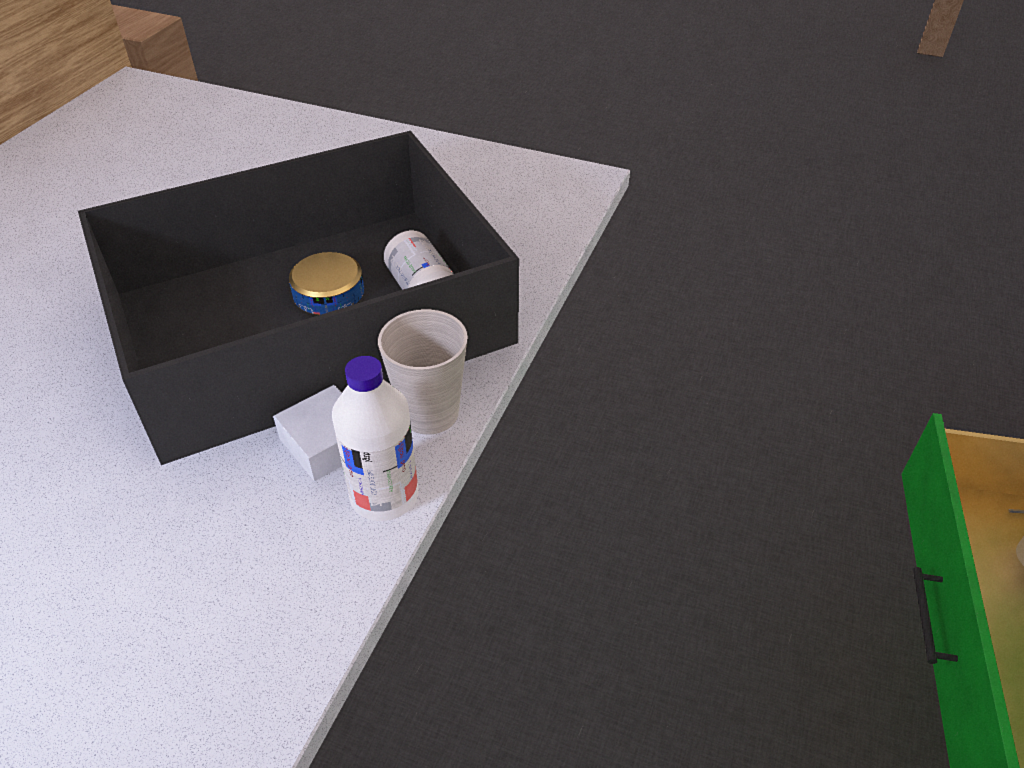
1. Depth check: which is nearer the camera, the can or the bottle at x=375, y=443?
The bottle
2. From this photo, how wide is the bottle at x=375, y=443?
Approx. 6.3 centimeters
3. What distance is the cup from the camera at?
Approx. 88.3 centimeters
